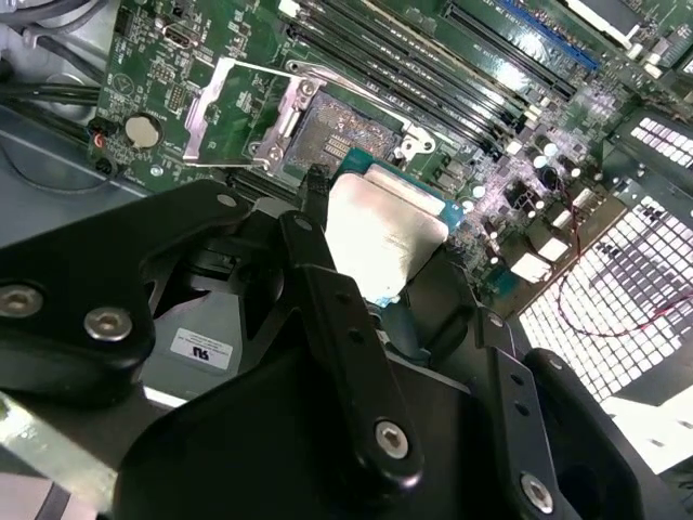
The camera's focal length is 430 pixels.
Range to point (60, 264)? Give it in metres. 0.066
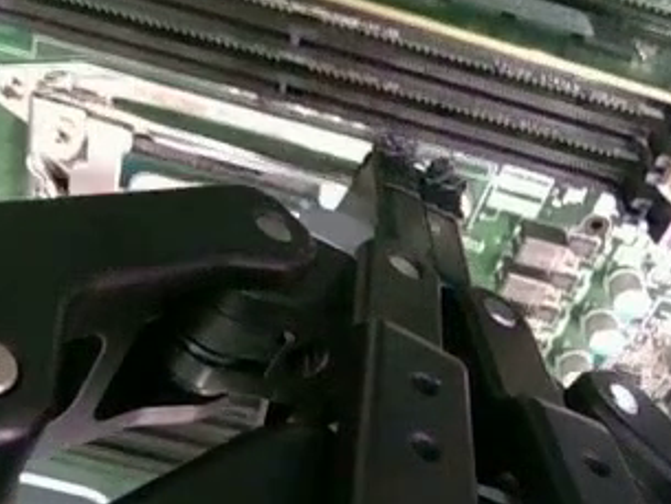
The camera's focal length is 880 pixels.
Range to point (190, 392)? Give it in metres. 0.105
